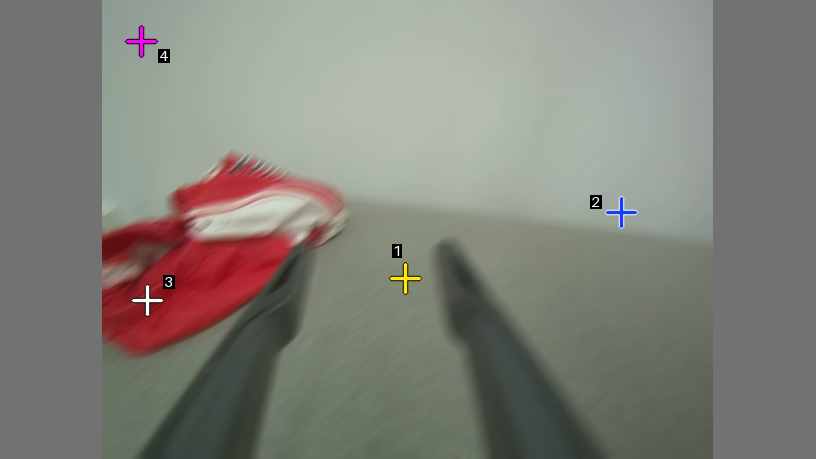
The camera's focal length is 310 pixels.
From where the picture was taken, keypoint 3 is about 20.1 centimetres away.
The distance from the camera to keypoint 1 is 29.4 centimetres.
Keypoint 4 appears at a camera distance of 54.3 centimetres.
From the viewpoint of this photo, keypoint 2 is 65.1 centimetres away.
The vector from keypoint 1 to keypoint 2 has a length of 56.1 centimetres.
